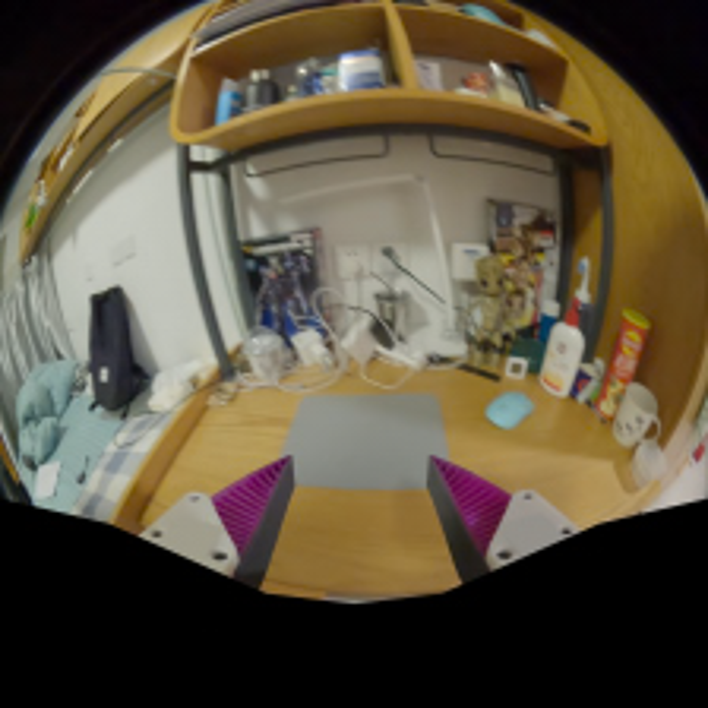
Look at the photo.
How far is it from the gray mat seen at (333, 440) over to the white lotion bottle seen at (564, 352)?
The estimated distance from the white lotion bottle seen at (564, 352) to the gray mat seen at (333, 440) is 45.5 cm.
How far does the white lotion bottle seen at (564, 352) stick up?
The white lotion bottle seen at (564, 352) rises 14.4 cm from the table.
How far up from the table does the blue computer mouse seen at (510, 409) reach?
As it sits, the blue computer mouse seen at (510, 409) is 3.0 cm tall.
